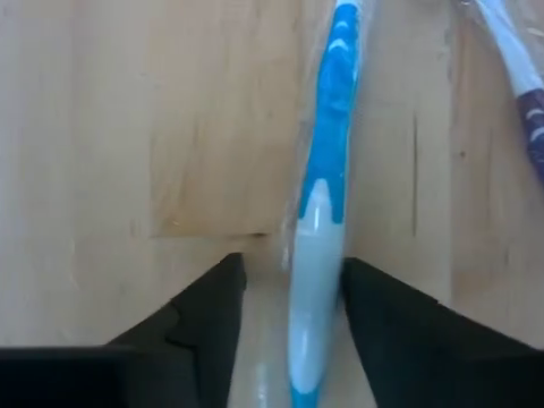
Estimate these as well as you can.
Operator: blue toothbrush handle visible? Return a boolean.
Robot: true
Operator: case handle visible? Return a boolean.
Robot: false
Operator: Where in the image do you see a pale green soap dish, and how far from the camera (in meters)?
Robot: I don't see any pale green soap dish in this image.
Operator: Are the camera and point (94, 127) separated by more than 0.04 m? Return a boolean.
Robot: true
